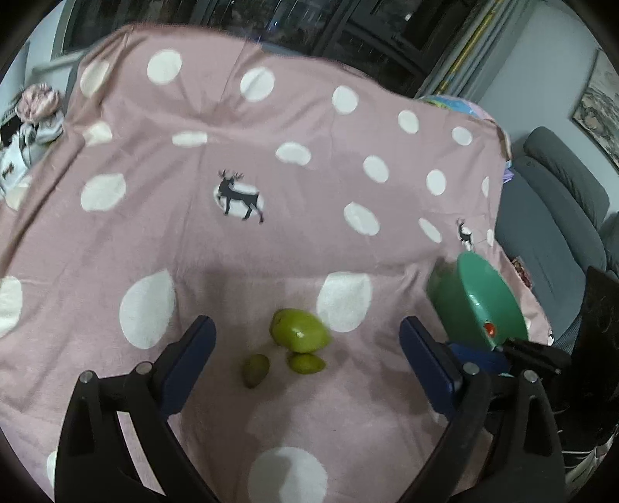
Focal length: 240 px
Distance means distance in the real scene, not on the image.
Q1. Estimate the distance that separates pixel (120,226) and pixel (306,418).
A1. about 25.5 centimetres

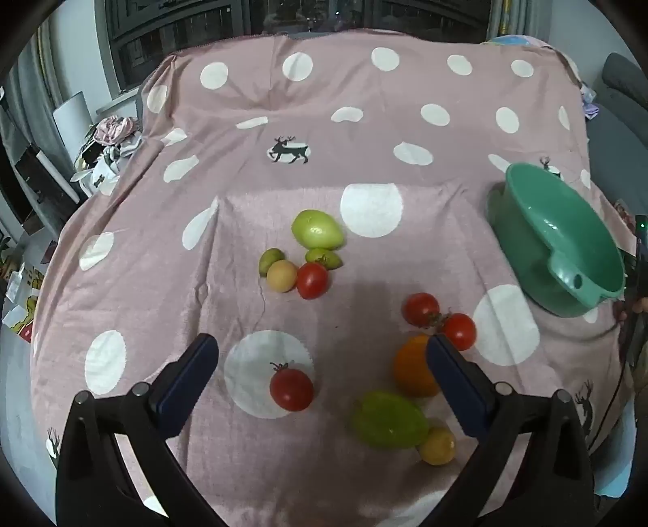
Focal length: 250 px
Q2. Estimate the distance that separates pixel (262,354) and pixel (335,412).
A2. about 7.0 centimetres

